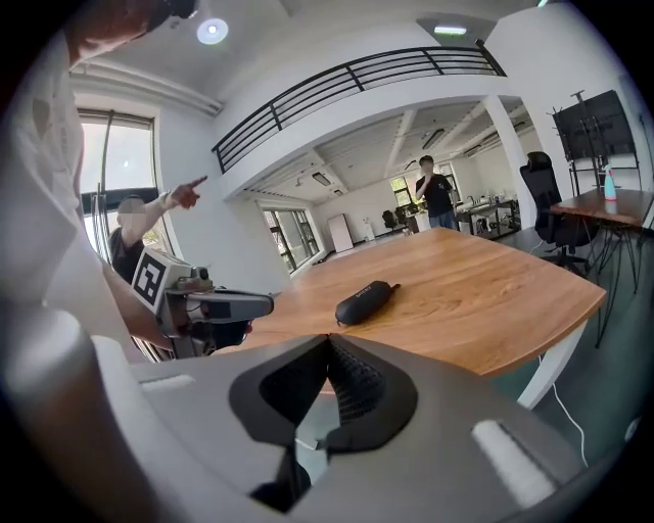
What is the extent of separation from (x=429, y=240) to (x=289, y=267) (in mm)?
4014

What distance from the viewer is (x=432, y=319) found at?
0.245 m

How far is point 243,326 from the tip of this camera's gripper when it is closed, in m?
0.127

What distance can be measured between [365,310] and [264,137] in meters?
3.130

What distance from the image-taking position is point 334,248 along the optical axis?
19.327 ft

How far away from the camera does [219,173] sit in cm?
245.9

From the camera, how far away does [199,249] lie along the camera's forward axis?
1969mm

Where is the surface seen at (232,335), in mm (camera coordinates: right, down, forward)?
(-128, 103, 177)

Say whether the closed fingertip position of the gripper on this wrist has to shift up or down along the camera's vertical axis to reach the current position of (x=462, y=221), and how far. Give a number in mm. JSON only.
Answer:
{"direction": "up", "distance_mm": 607}

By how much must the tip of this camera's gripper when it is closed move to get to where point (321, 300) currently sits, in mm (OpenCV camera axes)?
(-16, 91, 422)

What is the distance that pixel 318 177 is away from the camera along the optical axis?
3223mm

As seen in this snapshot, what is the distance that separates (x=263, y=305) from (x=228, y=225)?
10.017ft

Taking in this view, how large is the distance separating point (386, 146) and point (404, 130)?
743 mm

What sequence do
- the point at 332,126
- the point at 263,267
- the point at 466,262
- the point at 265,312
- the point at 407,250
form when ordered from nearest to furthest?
the point at 265,312 → the point at 466,262 → the point at 407,250 → the point at 332,126 → the point at 263,267

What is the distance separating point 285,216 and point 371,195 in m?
3.060

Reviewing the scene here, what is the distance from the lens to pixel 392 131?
7.708 feet

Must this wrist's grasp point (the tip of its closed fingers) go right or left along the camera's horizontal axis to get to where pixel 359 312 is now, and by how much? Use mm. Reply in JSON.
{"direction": "right", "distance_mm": 77}

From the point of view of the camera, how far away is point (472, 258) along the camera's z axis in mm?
355

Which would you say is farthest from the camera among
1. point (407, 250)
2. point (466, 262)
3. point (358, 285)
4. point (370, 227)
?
point (370, 227)

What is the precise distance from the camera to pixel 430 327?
0.755 ft

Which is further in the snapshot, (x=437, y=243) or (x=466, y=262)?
(x=437, y=243)

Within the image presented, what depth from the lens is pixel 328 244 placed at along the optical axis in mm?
5962

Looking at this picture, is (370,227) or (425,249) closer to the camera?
(425,249)

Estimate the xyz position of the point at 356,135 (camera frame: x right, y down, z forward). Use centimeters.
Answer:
(50.0, -220.5, 229.5)

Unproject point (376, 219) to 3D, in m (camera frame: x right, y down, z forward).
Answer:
(1.760, -1.463, 5.375)

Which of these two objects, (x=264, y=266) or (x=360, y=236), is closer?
(x=264, y=266)

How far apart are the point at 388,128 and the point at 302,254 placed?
416.8 centimetres
